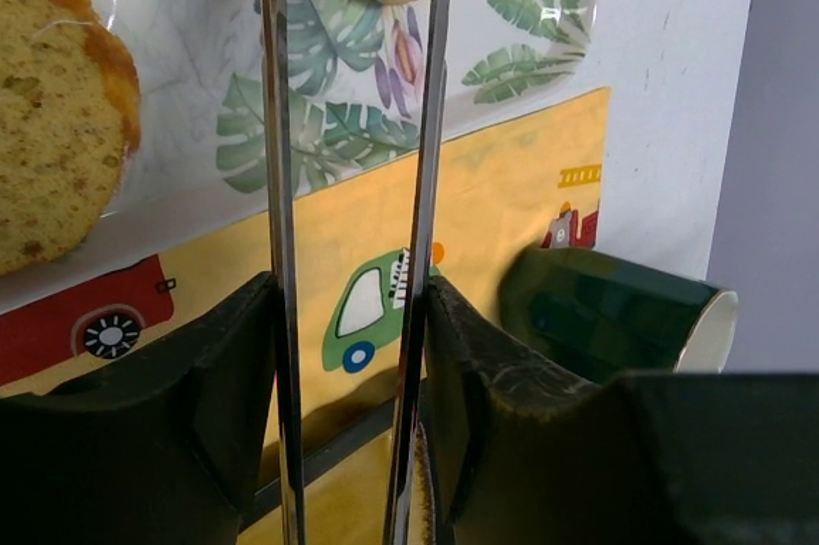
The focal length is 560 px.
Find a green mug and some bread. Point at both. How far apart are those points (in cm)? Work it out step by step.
Green mug: pixel (601, 314), depth ≈ 29.2 cm
Bread: pixel (33, 90), depth ≈ 13.6 cm
Gap across the image ≈ 21.9 cm
Depth gap = 29.2 − 13.6 = 15.6 cm
Total distance = √(gap across the image² + depth gap²) = √(21.9² + 15.6²) = 26.9 cm
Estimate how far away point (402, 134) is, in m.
0.26
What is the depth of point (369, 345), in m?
0.28
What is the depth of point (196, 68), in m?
0.18
